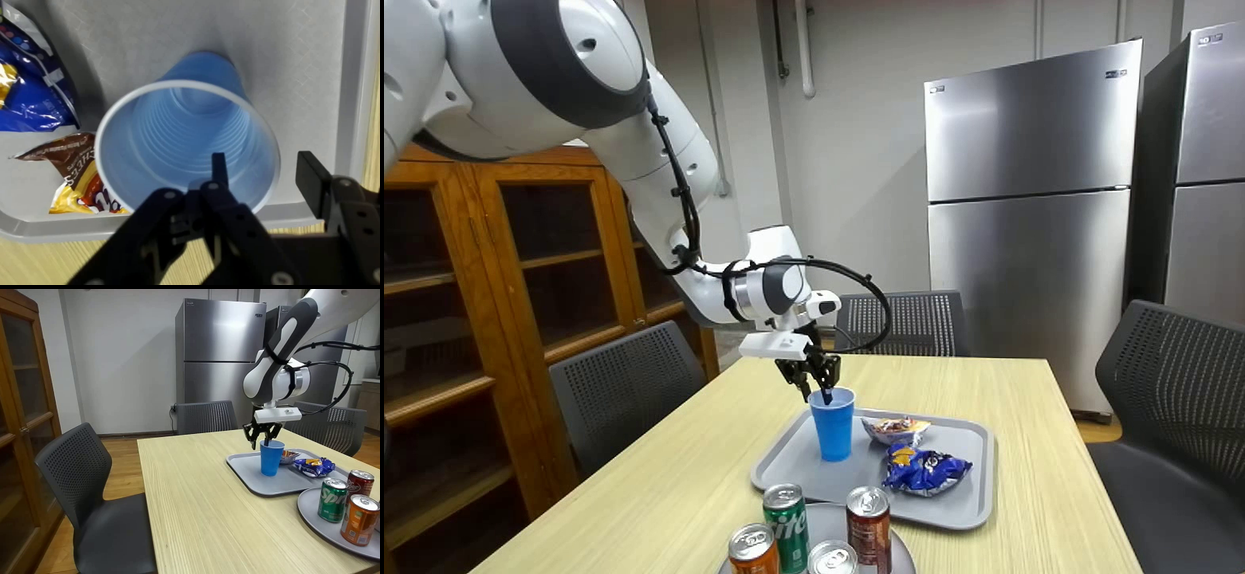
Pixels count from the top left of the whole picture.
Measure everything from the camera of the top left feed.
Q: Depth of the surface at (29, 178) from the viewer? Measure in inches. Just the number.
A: 12.7
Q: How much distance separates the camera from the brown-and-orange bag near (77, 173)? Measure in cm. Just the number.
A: 24.7
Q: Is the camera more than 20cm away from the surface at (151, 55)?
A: Yes.
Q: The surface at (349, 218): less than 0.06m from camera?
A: No.
